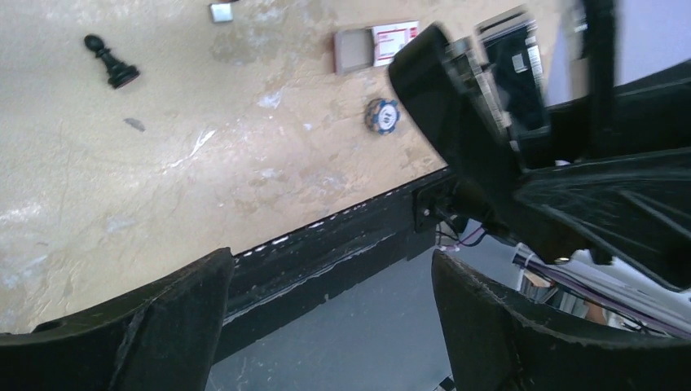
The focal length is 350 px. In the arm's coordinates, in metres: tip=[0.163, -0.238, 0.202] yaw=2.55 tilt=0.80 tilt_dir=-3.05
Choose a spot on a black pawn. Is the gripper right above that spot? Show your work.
Black pawn: at (123, 72)
Going straight down, the gripper lands at: (193, 159)
Error right in the image ≈ -0.040 m
Error up in the image ≈ 0.070 m
Image right, in the arm's axes = (cos(yaw), sin(yaw)) = (cos(2.55), sin(2.55)) = (-0.830, 0.558)
Image up, in the arm's axes = (-sin(yaw), cos(yaw)) = (-0.558, -0.830)
Move = error right * image right + error up * image up = -0.040 * (-0.830, 0.558) + 0.070 * (-0.558, -0.830) = (-0.006, -0.080) m
Target = tip + move = (0.163, -0.238) + (-0.006, -0.080) = (0.157, -0.318) m
Length of the move = sqrt((-0.006)^2 + (-0.080)^2) = 0.080 m
Lined up (within 0.02 m)? 0.080 >= 0.02, so no
